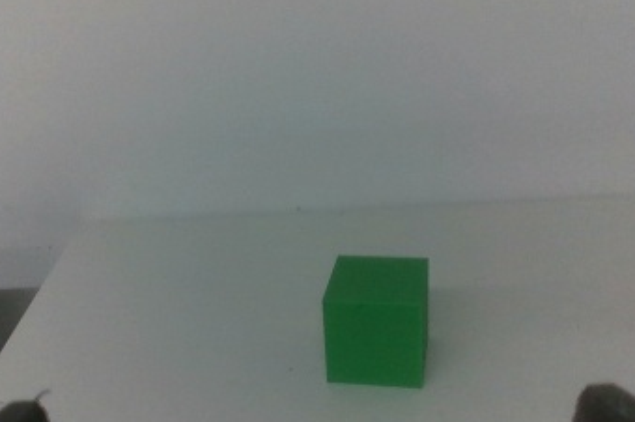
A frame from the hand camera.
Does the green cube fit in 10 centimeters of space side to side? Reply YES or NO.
YES.
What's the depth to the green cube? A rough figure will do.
43 centimeters.
